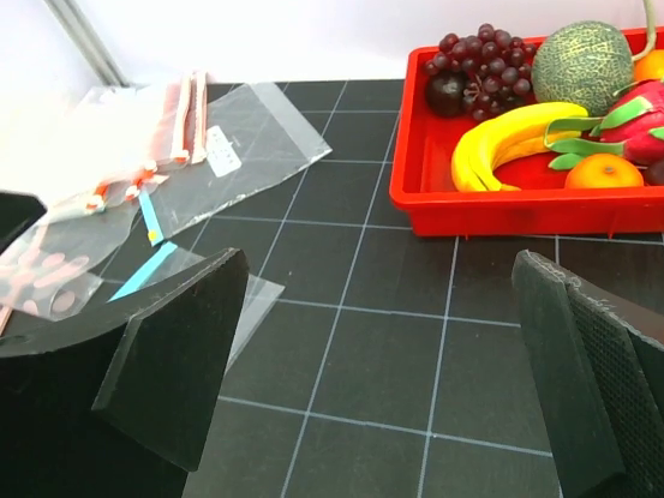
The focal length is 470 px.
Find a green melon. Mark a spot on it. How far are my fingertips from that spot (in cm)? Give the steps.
Where the fingertips would meet: at (377, 266), depth ~ 14.9 cm
Green melon: at (582, 63), depth ~ 51.4 cm
Forward = object depth - fingertip depth = 51.4 - 14.9 = 36.5 cm
Right of the fingertips ~ 22.0 cm
Down from the fingertips ~ -17.9 cm
Total distance = sqrt(forward**2 + right**2 + down**2) = sqrt(36.5**2 + 22.0**2 + (-17.9)**2) = 46.2 cm
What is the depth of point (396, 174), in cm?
48.7
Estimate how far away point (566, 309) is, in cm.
11.0
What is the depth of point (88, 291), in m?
0.546
